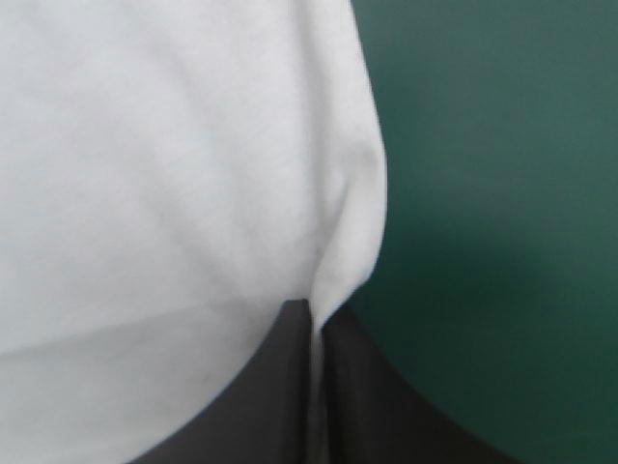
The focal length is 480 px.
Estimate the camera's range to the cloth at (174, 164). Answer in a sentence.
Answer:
Relative to the camera, the cloth at (174, 164) sits at a depth of 4.8in.
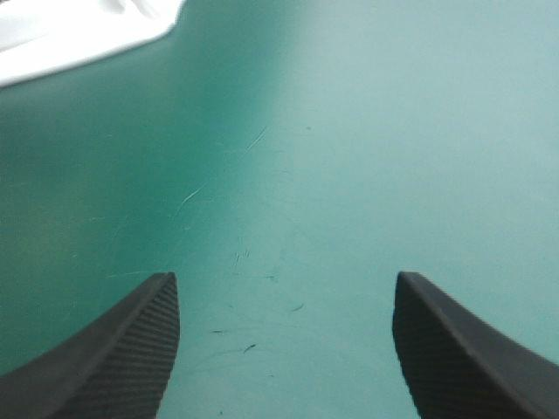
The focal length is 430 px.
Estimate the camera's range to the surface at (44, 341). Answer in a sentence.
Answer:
Relative to the camera, the surface at (44, 341) sits at a depth of 8.3in.
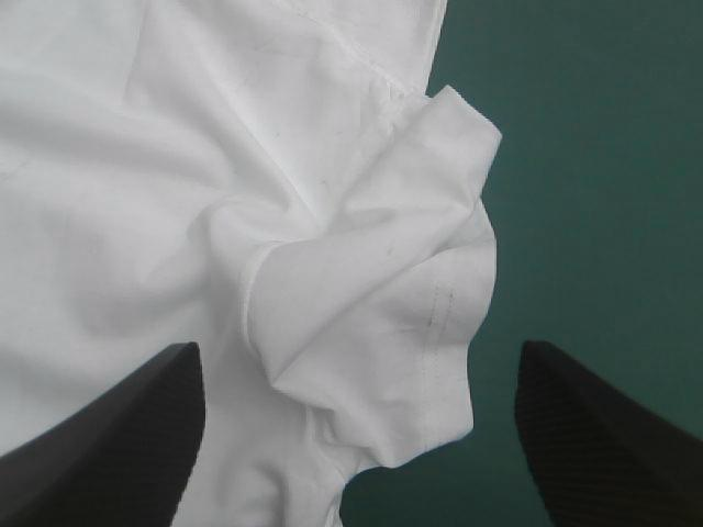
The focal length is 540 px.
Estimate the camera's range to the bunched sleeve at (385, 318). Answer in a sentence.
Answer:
Relative to the camera, the bunched sleeve at (385, 318) sits at a depth of 8.7in.
